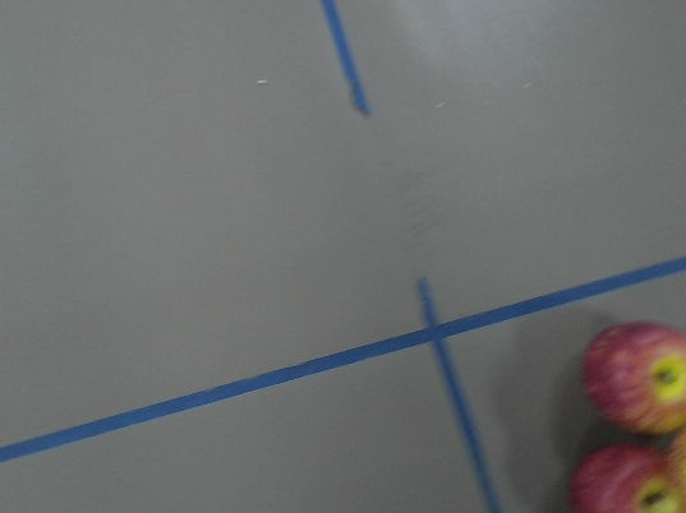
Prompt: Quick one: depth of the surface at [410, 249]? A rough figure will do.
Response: 0.43 m

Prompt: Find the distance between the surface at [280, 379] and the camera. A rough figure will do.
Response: 0.42 m

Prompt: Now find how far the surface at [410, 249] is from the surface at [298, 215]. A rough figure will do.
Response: 0.09 m

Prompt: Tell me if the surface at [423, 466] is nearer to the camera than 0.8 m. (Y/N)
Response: Y

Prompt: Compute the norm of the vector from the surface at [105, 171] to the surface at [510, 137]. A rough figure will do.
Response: 0.30 m

